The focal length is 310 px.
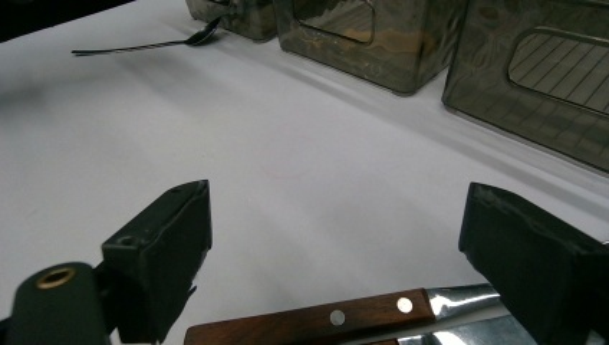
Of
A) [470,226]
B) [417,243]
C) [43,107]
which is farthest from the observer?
[43,107]

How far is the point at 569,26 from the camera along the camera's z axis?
140 mm

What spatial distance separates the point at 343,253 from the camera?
0.493 feet

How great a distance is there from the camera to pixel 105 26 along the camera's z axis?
0.423m

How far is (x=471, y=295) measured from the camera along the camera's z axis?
127mm

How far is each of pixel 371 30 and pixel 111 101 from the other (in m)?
0.233

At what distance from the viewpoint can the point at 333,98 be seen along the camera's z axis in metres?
0.239

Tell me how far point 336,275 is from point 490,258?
0.075 metres

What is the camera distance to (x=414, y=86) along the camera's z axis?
22.4cm

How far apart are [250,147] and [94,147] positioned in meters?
0.126

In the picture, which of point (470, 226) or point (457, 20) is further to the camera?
point (457, 20)

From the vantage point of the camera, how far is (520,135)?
186 millimetres

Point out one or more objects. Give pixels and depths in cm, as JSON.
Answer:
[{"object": "brown riveted handle", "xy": [316, 319], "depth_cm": 12.2}, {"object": "lone spoon", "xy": [142, 45], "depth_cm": 36.0}]

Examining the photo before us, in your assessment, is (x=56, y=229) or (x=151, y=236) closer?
(x=151, y=236)

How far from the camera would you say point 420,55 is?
0.685 feet

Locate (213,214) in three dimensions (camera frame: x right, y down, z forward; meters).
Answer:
(-0.051, 0.023, 0.177)

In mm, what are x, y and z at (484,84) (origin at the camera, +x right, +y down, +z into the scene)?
(108, -53, 184)

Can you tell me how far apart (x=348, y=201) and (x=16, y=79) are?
394 millimetres
